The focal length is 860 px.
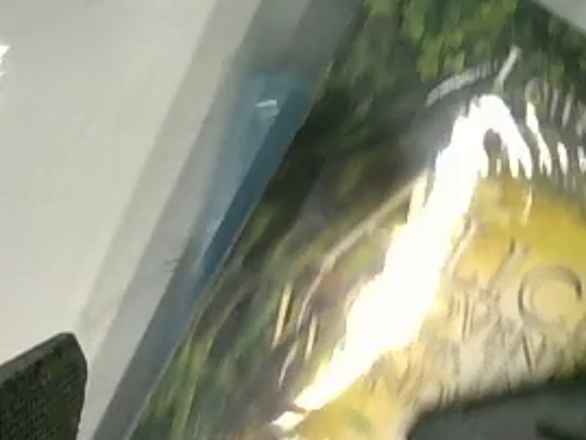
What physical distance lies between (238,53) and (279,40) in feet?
0.04

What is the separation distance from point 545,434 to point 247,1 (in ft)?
0.47

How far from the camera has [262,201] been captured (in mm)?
219

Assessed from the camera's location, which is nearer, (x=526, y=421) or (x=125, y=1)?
(x=125, y=1)

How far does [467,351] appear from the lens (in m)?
0.23

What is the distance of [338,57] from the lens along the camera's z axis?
212 mm

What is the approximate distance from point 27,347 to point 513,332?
13.2 centimetres

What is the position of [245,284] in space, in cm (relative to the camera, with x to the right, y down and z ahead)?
(-1.2, 1.7, 22.5)

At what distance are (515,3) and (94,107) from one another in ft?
0.35

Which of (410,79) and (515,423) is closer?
(410,79)

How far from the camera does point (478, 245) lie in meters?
0.23

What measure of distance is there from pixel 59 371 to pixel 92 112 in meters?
0.09

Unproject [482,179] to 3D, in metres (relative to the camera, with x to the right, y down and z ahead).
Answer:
(0.050, -0.010, 0.221)

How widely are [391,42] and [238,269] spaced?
0.07 meters

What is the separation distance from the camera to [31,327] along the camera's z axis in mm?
230

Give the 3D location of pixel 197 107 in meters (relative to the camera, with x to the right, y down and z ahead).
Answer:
(-0.025, -0.030, 0.229)

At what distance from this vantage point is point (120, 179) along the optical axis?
0.742 ft

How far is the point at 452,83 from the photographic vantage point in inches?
8.41

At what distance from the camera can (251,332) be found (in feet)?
0.75

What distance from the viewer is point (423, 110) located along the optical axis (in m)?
0.21
